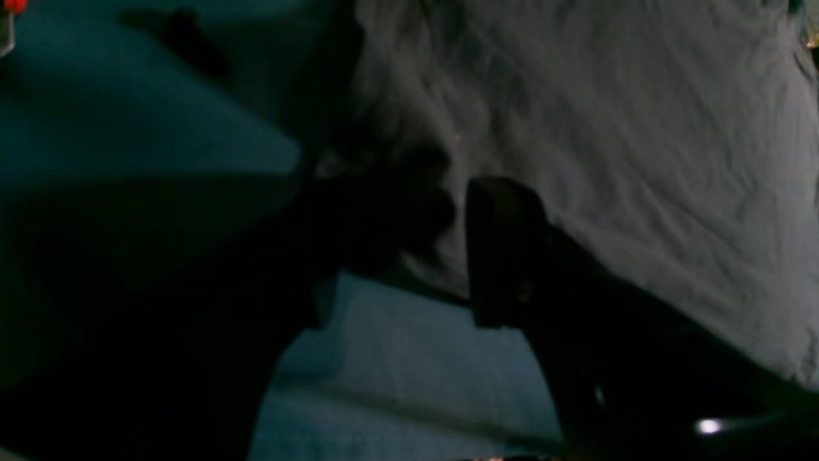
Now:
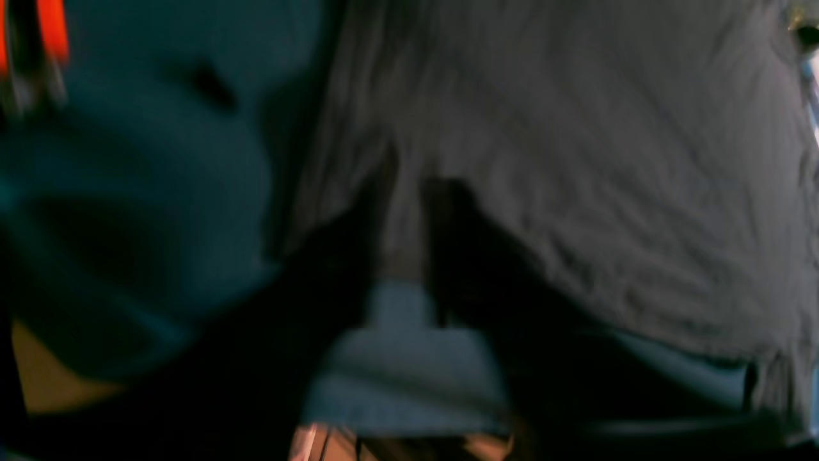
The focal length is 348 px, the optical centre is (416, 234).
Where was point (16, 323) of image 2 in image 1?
out of view
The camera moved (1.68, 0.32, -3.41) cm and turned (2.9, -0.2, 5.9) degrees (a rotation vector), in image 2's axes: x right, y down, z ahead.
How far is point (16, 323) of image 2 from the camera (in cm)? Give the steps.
Match in image 1: out of view, so can't triangulate
Depth ≈ 9.6 cm
